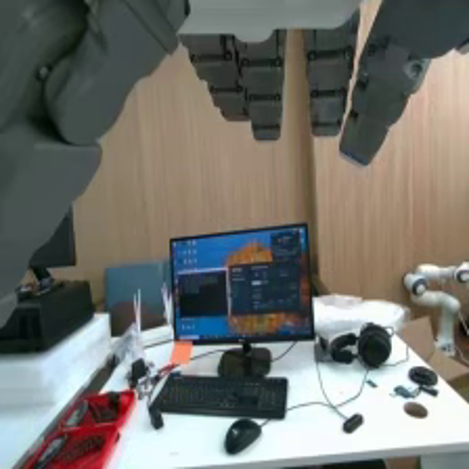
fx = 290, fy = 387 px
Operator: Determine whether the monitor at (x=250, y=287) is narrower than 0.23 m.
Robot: no
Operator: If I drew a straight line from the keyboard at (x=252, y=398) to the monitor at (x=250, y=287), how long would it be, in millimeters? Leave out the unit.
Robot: 301
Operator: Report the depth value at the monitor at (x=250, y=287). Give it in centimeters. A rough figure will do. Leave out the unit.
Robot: 109
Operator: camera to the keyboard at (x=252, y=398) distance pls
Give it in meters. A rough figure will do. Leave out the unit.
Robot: 0.92
